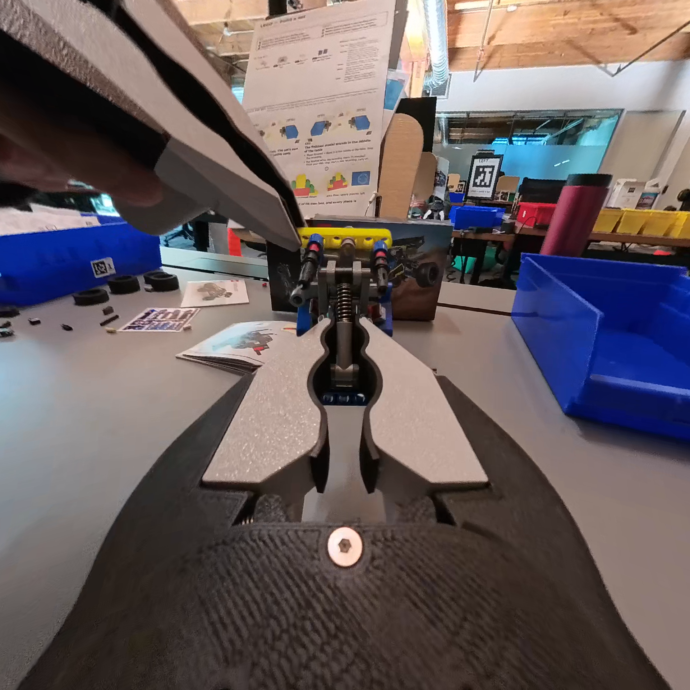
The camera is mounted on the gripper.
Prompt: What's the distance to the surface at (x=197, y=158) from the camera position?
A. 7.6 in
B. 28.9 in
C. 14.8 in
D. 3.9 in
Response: D. 3.9 in

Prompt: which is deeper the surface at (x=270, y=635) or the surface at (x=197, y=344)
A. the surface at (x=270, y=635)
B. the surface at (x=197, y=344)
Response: B. the surface at (x=197, y=344)

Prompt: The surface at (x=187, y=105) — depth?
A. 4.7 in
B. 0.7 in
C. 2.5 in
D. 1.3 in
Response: A. 4.7 in

